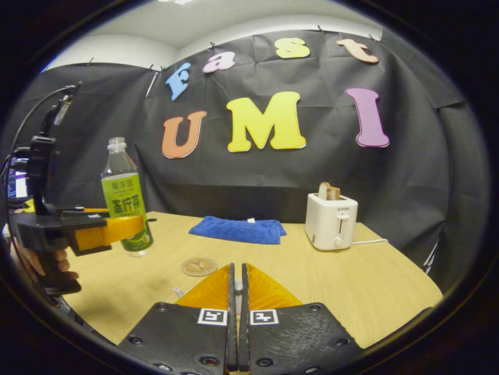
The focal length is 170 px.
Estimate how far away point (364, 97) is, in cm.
41.3
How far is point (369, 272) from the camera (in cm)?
26.1
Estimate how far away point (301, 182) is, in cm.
63.8
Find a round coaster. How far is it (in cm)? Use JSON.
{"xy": [199, 265], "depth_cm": 36.9}
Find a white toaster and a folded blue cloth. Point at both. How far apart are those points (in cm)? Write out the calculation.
White toaster: pixel (330, 222), depth: about 39.9 cm
Folded blue cloth: pixel (237, 231), depth: about 61.1 cm
Gap in the image plane: about 27.0 cm
Depth gap = 61.1 - 39.9 = 21.2 cm
Distance = sqrt(gap in the image plane^2 + depth gap^2) = sqrt(27.0^2 + 21.2^2) = 34.3 cm
